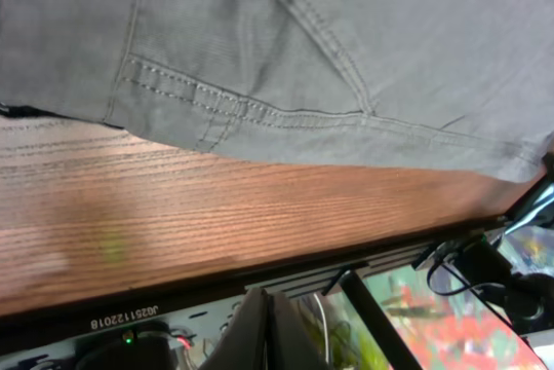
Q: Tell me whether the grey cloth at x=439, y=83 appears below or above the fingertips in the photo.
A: The grey cloth at x=439, y=83 appears above the fingertips in the photo.
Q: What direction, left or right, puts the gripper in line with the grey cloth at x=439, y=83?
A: Right, I think.
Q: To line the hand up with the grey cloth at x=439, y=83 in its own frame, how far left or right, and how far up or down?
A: It's 0.123 m to the right and 0.033 m up.
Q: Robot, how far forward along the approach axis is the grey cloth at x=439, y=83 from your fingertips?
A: Looks like 0.175 m.
